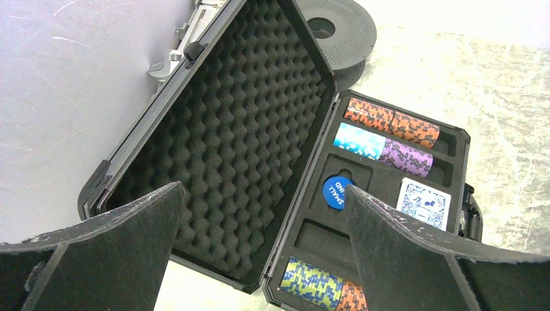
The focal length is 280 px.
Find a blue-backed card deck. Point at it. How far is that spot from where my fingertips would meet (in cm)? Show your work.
Where the fingertips would meet: pixel (262, 190), depth ≈ 14.9 cm
Blue-backed card deck: pixel (423, 202), depth ≈ 36.9 cm
Ahead = object depth - fingertip depth = 36.9 - 14.9 = 22.0 cm
Right of the fingertips ≈ 20.4 cm
Down from the fingertips ≈ 4.3 cm
Distance = √(ahead² + right² + down²) = √(22.0² + 20.4² + 4.3²) = 30.3 cm
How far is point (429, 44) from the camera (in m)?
0.57
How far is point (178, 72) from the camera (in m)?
0.26
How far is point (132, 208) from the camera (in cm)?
10.4
